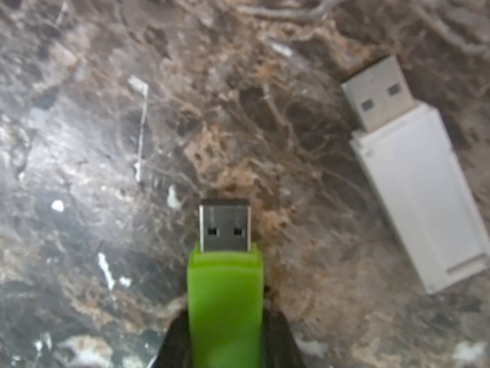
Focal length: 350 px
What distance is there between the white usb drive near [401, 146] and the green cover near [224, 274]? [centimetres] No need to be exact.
Estimated: 5 centimetres.

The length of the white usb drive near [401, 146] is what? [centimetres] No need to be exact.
Best guess, 5 centimetres.

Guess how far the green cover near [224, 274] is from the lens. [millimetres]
It's about 82 millimetres away.

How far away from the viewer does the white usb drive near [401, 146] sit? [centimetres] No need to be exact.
7 centimetres, roughly.

